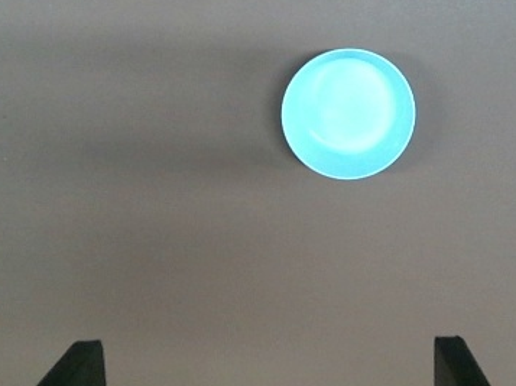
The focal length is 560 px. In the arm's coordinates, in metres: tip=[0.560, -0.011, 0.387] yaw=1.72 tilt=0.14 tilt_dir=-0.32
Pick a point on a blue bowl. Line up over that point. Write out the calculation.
Blue bowl: at (347, 106)
Where the gripper would land: (318, 108)
Offset right in the image ≈ 0.029 m
Offset up in the image ≈ 0.002 m
Image right, in the arm's axes = (cos(yaw), sin(yaw)) = (cos(1.72), sin(1.72)) = (-0.149, 0.989)
Image up, in the arm's axes = (-sin(yaw), cos(yaw)) = (-0.989, -0.149)
Move = offset right × image right + offset up × image up = 0.029 × (-0.149, 0.989) + 0.002 × (-0.989, -0.149) = (-0.006, 0.028) m
New position = tip + move = (0.560, -0.011) + (-0.006, 0.028) = (0.554, 0.017) m
Distance to move = √((-0.006)² + 0.028²) = 0.029 m
Lined up before the move (within 0.02 m)? 0.029 ≥ 0.02, so no
